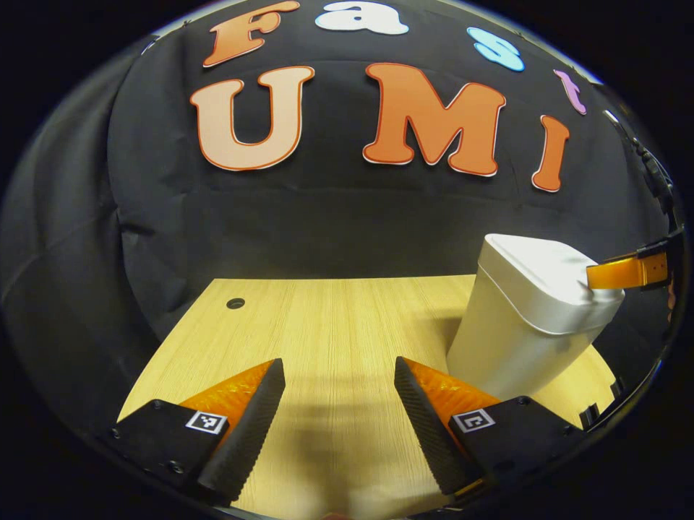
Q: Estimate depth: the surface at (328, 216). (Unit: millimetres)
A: 540
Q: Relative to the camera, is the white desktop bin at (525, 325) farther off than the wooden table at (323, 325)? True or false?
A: False
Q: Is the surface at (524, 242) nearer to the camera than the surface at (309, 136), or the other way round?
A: surface at (524, 242)
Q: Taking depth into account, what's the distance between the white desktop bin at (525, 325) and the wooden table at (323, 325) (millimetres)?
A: 442
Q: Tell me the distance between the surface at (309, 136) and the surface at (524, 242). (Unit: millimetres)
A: 487
